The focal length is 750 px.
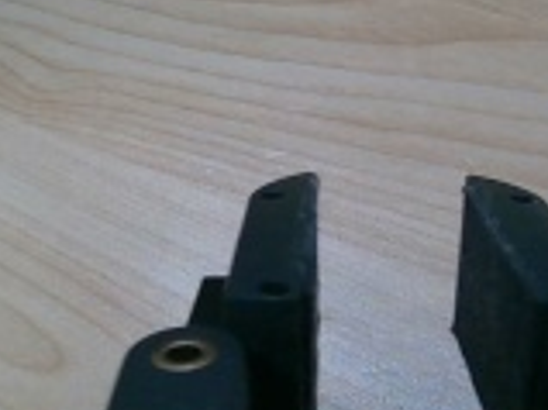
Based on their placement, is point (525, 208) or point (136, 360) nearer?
point (136, 360)

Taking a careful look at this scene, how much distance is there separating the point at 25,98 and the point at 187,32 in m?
0.046

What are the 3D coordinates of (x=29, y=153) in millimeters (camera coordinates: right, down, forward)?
(-58, -12, 184)

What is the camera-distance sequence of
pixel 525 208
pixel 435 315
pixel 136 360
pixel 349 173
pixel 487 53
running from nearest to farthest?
pixel 136 360
pixel 525 208
pixel 435 315
pixel 349 173
pixel 487 53

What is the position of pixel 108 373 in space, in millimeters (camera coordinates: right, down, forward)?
(-31, 32, 144)

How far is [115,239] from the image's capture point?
164mm

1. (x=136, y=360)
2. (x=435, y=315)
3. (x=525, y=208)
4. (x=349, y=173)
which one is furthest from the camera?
(x=349, y=173)

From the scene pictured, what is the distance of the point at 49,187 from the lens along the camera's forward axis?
0.579 feet

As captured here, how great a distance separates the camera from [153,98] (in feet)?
0.631

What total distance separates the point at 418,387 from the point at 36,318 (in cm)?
7.7

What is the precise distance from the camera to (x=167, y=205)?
169mm

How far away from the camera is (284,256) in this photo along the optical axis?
0.082 m

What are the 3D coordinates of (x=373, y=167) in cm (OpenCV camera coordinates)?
(2.3, -0.9, 17.0)

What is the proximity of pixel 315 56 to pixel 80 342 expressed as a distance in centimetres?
9.4

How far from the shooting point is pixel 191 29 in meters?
0.209

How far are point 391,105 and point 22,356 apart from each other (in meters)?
0.100

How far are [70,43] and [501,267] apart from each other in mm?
160

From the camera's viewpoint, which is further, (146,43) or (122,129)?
(146,43)

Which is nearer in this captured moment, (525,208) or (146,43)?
(525,208)

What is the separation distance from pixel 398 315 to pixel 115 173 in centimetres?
7.4

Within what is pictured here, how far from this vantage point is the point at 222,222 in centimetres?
16.4

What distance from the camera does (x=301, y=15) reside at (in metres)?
0.208

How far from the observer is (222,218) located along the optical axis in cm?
16.5
